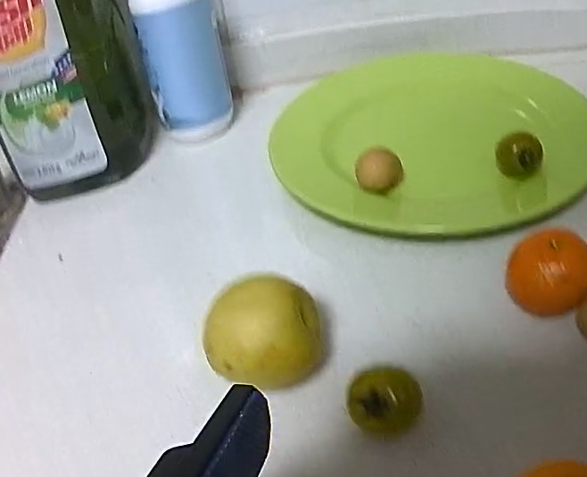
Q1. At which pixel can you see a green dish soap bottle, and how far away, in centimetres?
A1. 44,44, 31.8 centimeters

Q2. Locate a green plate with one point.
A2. 440,87

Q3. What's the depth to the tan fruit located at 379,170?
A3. 30.5 centimeters

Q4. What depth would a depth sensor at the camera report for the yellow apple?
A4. 21.1 centimeters

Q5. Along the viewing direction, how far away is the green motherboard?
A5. Not found

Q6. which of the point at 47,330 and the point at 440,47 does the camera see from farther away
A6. The point at 440,47

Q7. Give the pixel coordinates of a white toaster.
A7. No white toaster visible

